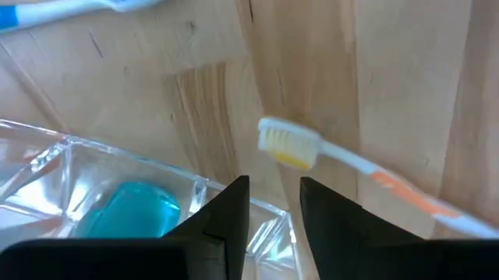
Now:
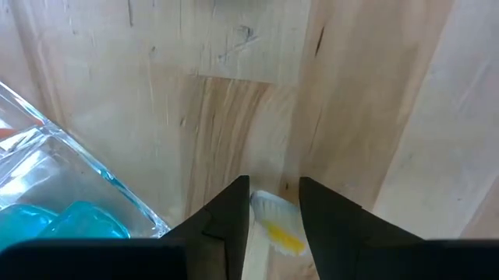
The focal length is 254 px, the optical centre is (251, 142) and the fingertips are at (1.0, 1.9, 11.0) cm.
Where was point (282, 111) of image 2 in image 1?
[246, 79]
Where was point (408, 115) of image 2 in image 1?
[355, 42]
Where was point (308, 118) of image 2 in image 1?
[270, 78]
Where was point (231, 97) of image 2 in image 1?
[201, 83]
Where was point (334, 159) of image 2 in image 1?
[307, 105]
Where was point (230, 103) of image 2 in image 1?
[202, 89]
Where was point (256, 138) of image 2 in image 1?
[235, 109]
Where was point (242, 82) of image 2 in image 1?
[204, 68]
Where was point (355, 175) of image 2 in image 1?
[331, 111]
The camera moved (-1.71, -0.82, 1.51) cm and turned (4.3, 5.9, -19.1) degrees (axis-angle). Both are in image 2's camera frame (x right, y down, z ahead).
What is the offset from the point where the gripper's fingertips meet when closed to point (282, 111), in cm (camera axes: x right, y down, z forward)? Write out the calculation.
Match in image 1: (246, 79)
Lens distortion: small
Without the rotation = (246, 79) rotated by (-4.3, -5.9, 19.1) degrees = (238, 96)
Disparity in x = 238 - 282 = -44 px
Pixels from centre = 238 - 251 = -13 px
Depth = (focal length · move right - pixels from centre · move ahead) / disparity = (254 · (-1.71) - (-13) · 1.51) / (-44) = (-434.34 - (-19.63)) / (-44) = -414.71 / (-44) = 9.4 cm
Right of the camera = (x - centre x) · depth / focal length = (282 - 251) · 9.4 / 254 = 1.1 cm
Down from the camera = (y - centre y) · depth / focal length = (111 - 142) · 9.4 / 254 = -1.1 cm
From the fingertips = (right, down, depth) - fingertips = (1.1, -1.1, 9.4) - (1.0, 1.9, 11.0) = (0.1, -3.0, -1.6) cm
If I closed now, would that point be between the fingertips? no
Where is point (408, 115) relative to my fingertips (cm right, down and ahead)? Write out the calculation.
Match in image 1: (355, 42)
Lens distortion: small
Without the rotation = (355, 42) rotated by (-4.3, -5.9, 19.1) degrees = (346, 99)
Disparity in x = 346 - 408 = -62 px
Pixels from centre = 346 - 251 = 95 px
Depth = (focal length · move right - pixels from centre · move ahead) / disparity = (254 · (-1.71) - 95 · 1.51) / (-62) = (-434.34 - 143.45) / (-62) = -577.79 / (-62) = 9.3 cm
Right of the camera = (x - centre x) · depth / focal length = (408 - 251) · 9.3 / 254 = 5.7 cm
Down from the camera = (y - centre y) · depth / focal length = (115 - 142) · 9.3 / 254 = -1.0 cm
From the fingertips = (right, down, depth) - fingertips = (5.7, -1.0, 9.3) - (1.0, 1.9, 11.0) = (4.7, -2.9, -1.7) cm
If I closed now, would that point be between the fingertips? no
